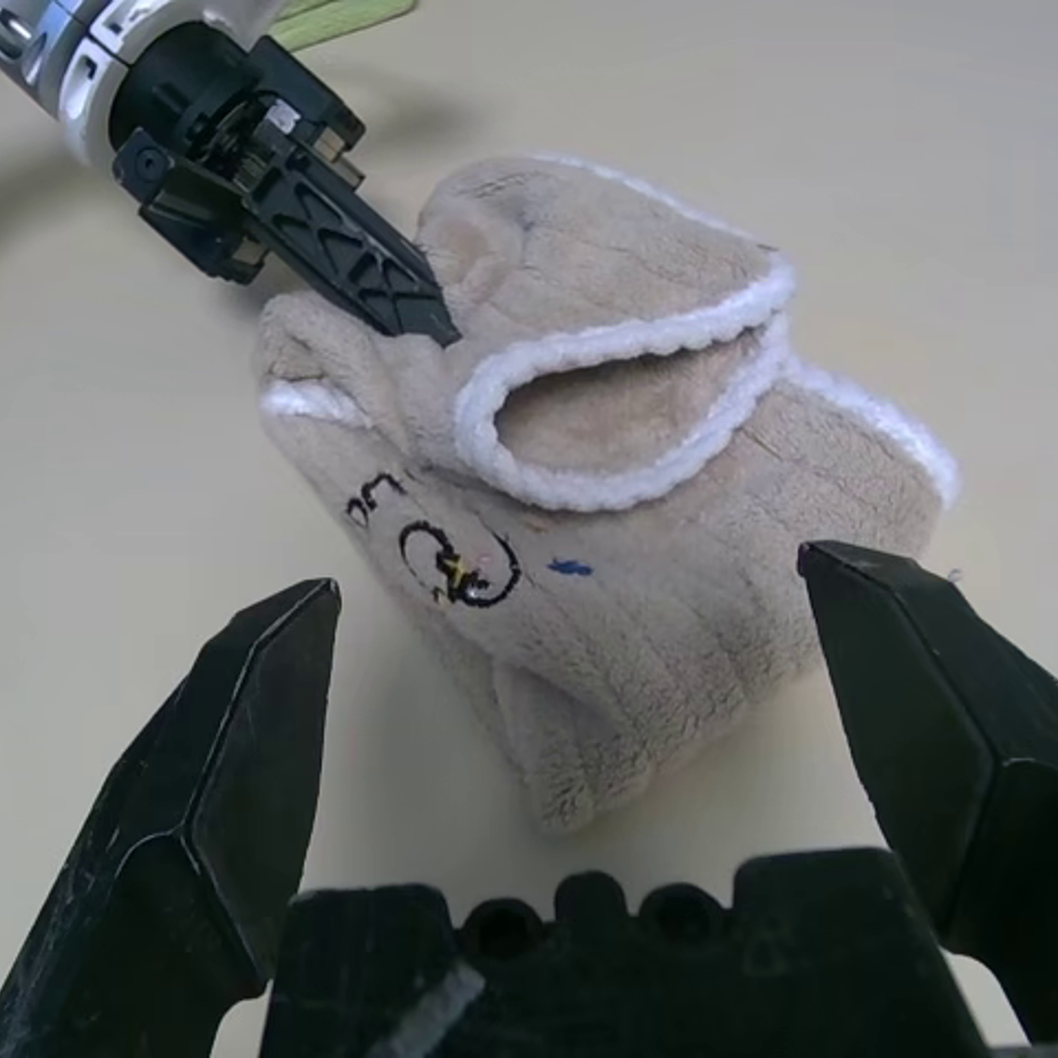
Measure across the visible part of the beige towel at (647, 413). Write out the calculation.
True size ≈ 12.1 cm
Endpoints: (395, 589), (786, 317)
Apparent size = √((786 - 395)² + (589 - 317)²) = 476 px
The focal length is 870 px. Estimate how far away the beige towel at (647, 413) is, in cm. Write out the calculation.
Depth = focal length · true size / apparent size = 870 · 12.1 / 476 = 22.1 cm
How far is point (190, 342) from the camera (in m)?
0.273
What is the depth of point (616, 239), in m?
0.233
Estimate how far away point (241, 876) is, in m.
0.083
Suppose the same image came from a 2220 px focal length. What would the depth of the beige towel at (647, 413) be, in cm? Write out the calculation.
Depth = focal length · true size / apparent size = 2220 · 12.1 / 476 = 56.4 cm
